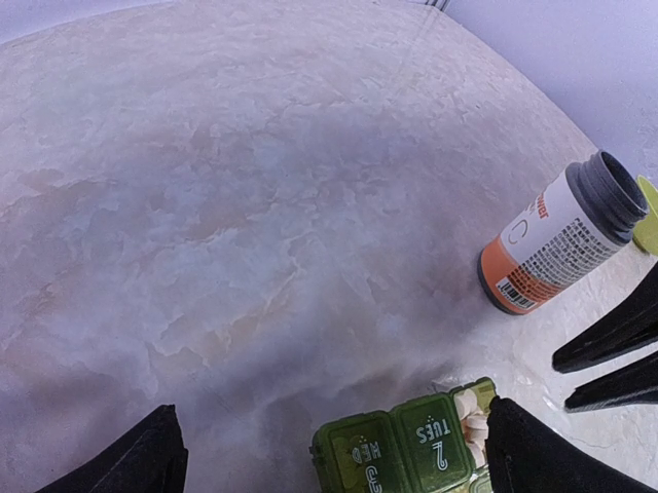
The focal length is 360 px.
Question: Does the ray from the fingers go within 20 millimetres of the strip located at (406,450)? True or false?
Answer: False.

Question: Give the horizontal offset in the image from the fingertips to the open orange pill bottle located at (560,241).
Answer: 115 millimetres right.

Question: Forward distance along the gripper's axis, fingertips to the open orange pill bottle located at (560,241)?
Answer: Approximately 79 millimetres.

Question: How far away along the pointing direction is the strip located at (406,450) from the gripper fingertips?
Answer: Approximately 10 millimetres.

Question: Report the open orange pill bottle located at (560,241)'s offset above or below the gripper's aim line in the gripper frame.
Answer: 20 millimetres up.

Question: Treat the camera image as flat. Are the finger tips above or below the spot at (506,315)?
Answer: Below.

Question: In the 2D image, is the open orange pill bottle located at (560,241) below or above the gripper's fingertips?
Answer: Above.

